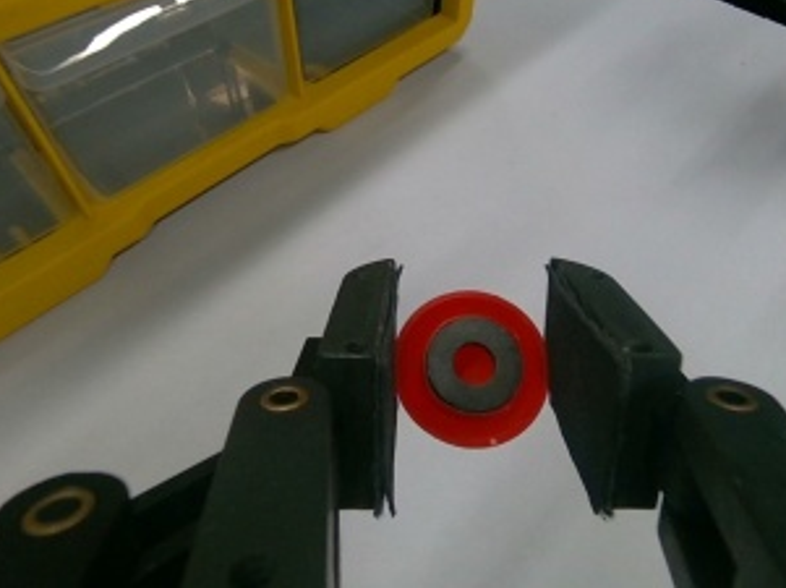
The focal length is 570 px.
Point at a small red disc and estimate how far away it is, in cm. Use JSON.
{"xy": [476, 429], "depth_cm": 8.8}
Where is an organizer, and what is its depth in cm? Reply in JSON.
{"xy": [79, 84], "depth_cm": 21.4}
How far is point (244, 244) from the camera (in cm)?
27.4
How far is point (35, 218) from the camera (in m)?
0.232
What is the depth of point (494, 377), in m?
0.089
